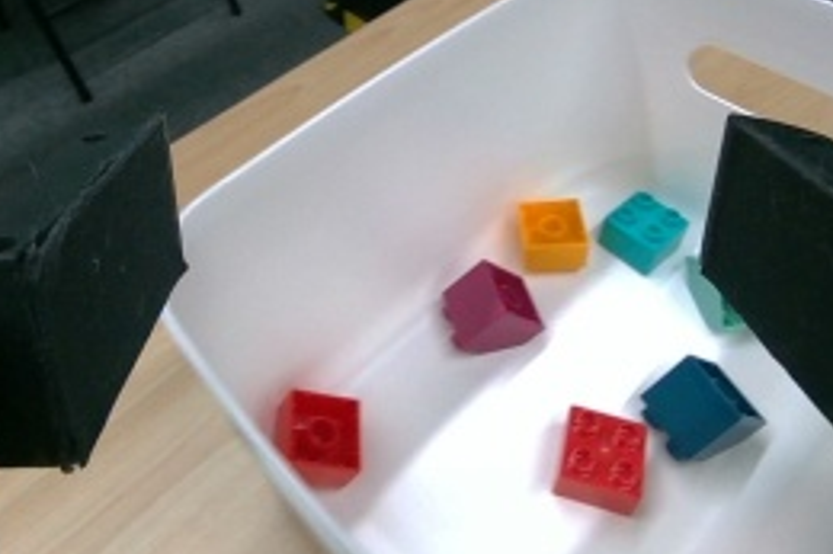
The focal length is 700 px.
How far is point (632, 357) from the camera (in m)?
0.327
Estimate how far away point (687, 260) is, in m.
0.352
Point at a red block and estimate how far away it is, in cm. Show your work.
Position in the image: (600, 475)
Endpoints: (595, 505), (613, 417)
Span in the image = sqrt((613 - 595)^2 + (505 - 417)^2) = 90 px
True span: about 3.5 cm
Distance from the camera = focal length * true span / span in the image = 700 * 3.5 / 90 = 27.2 cm
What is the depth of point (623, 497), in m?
0.270
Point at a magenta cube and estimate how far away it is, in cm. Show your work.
Position in the image: (488, 299)
Endpoints: (470, 269), (504, 348)
Span in the image = sqrt((504 - 470)^2 + (348 - 269)^2) = 86 px
True span: about 4.0 cm
Distance from the camera = focal length * true span / span in the image = 700 * 4.0 / 86 = 32.6 cm
